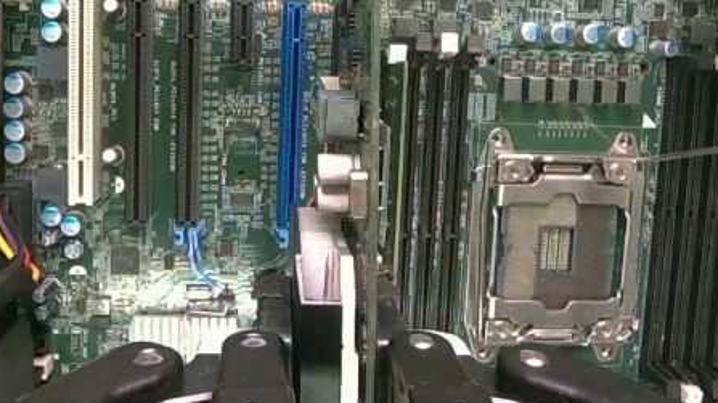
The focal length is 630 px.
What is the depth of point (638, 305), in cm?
27.6
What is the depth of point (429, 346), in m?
0.110
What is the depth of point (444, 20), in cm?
25.5
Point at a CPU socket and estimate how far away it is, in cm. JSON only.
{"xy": [554, 227], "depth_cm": 26.8}
